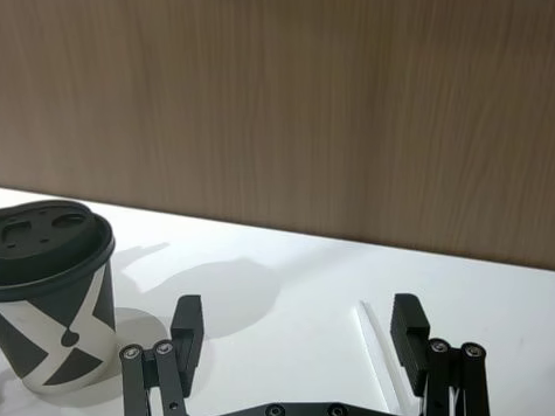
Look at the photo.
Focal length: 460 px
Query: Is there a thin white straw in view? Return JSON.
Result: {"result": true}
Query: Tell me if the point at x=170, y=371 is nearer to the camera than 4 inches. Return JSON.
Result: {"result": false}
